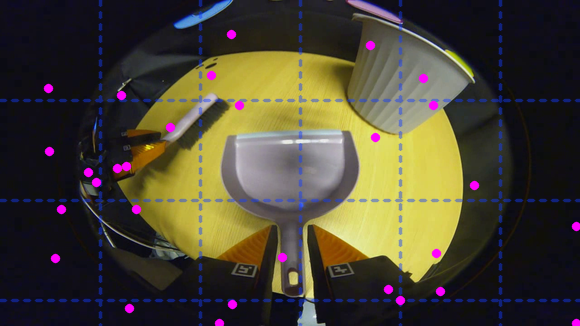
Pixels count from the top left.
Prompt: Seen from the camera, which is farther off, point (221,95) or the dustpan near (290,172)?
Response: Point (221,95)

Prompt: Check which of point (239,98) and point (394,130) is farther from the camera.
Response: Point (239,98)

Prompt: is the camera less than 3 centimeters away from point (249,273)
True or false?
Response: False

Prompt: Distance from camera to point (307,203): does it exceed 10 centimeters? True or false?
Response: True

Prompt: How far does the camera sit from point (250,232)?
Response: 20.3 centimeters

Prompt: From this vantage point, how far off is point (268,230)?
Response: 13.6 centimeters

